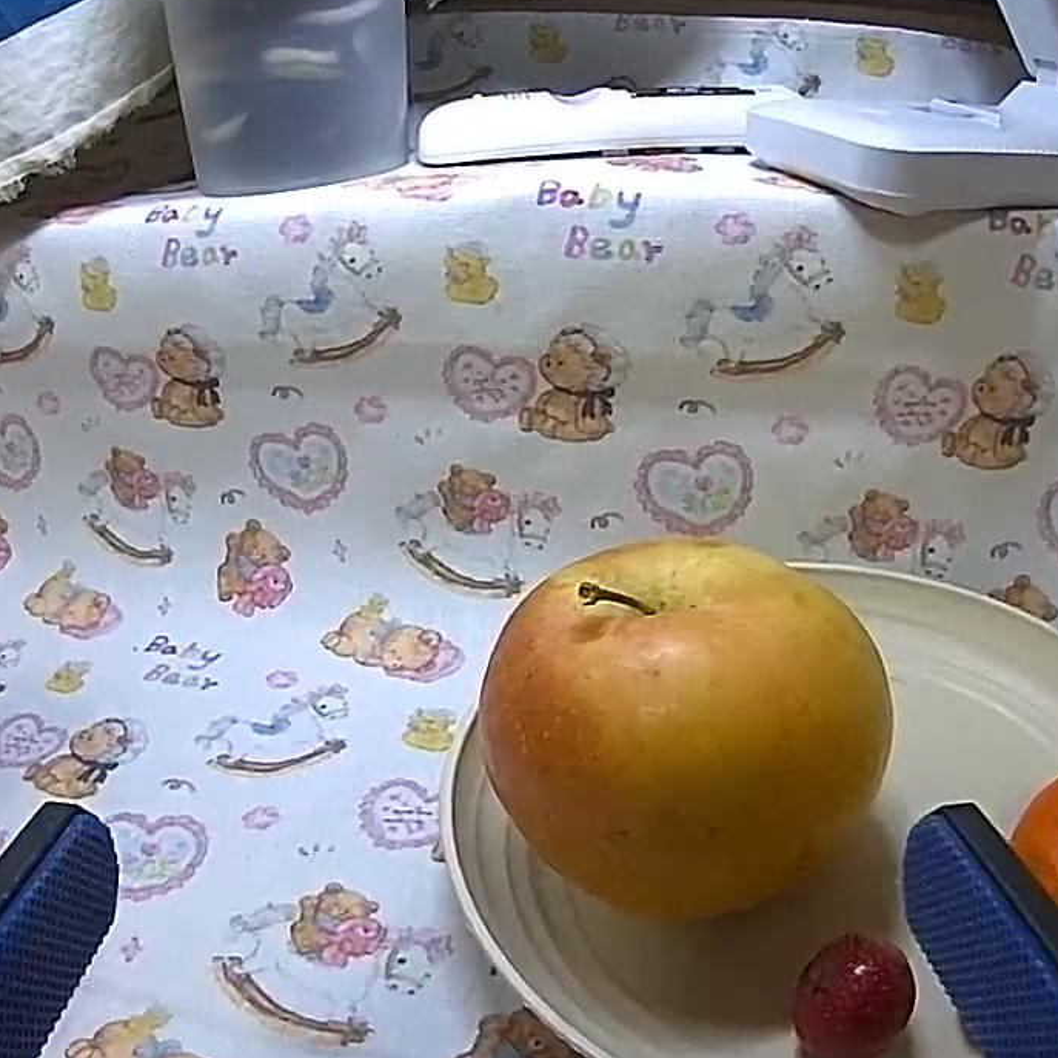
Q1. If you convert top-origin pixel y to y-up coordinates using y' = height - y, which has the larger y', the white desk lamp or the small red fruit at pixel (x=852, y=1000)?
A1. the white desk lamp

Q2. If rows were numbered upward starting from the bottom edge, which of the small red fruit at pixel (x=852, y=1000) or the white desk lamp would be in a higher-numbered row?
A2. the white desk lamp

